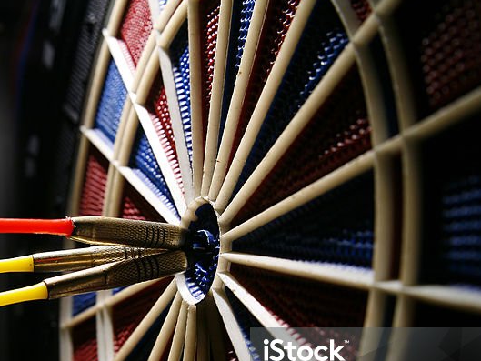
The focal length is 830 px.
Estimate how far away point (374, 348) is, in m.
0.208
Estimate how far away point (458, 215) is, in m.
0.193
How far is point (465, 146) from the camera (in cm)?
19.2
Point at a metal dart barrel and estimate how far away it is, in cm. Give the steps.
Position in the image: (86, 257)
Edge pixels: (33, 263), (162, 250)
Apparent size = sqrt((162 - 33)**2 + (263 - 250)**2) = 130 px
Real size ~ 4.4 cm
Depth = focal length * real size / apparent size = 830 * 4.4 / 130 = 28.1 cm
